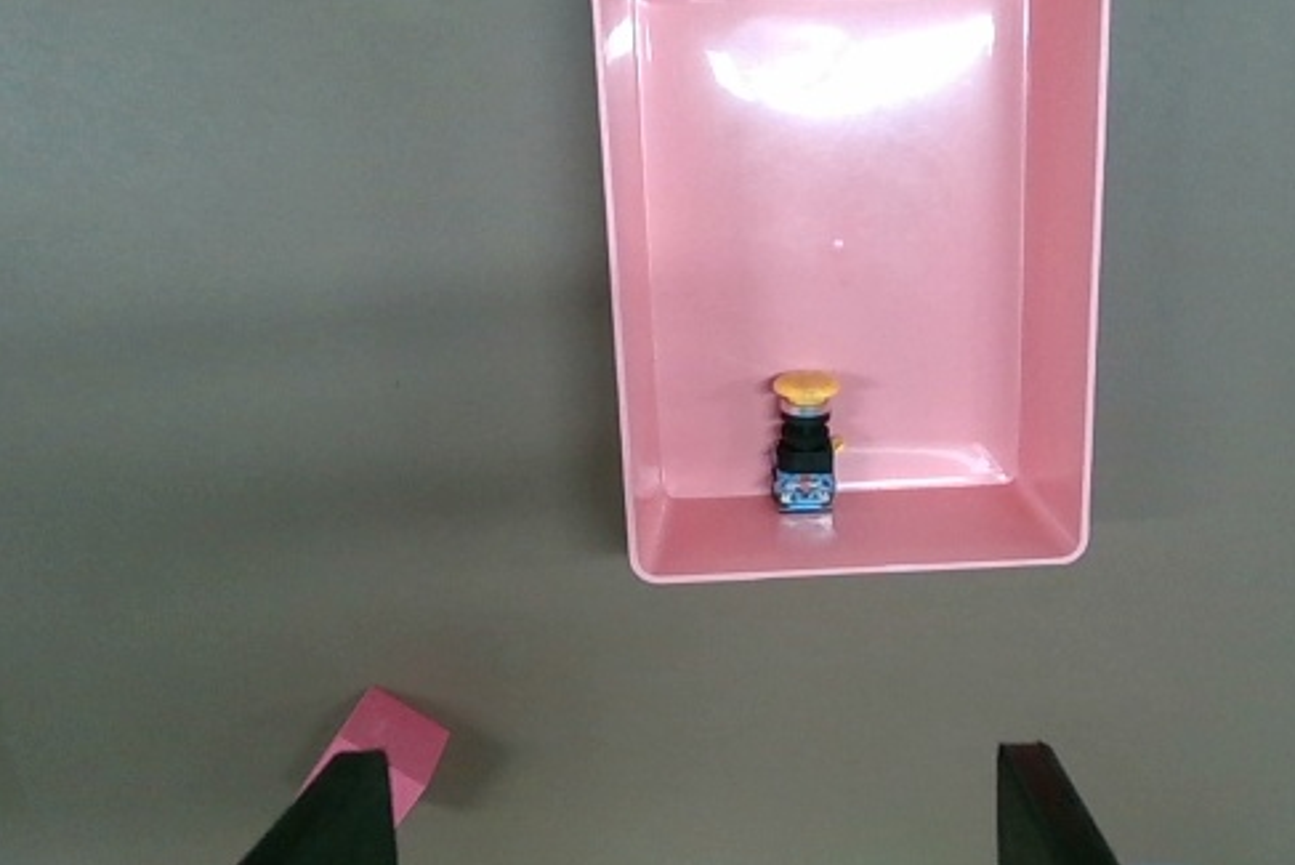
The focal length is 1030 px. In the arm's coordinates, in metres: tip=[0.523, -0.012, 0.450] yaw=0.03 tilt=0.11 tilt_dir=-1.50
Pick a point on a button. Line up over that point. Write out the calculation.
Button: at (807, 437)
Spot straight below the gripper: (733, 310)
Offset right in the image ≈ 0.042 m
Offset up in the image ≈ -0.070 m
Image right, in the arm's axes = (cos(yaw), sin(yaw)) = (cos(0.03), sin(0.03)) = (1.000, 0.030)
Image up, in the arm's axes = (-sin(yaw), cos(yaw)) = (-0.030, 1.000)
Move = offset right * image right + offset up * image up = 0.042 * (1.000, 0.030) + (-0.070) * (-0.030, 1.000) = (0.044, -0.069) m
Goal = tip + move = (0.523, -0.012) + (0.044, -0.069) = (0.567, -0.081) m
Length of the move = sqrt(0.044^2 + (-0.069)^2) = 0.082 m
Lined up to begin with (within 0.02 m)? 0.082 >= 0.02, so no
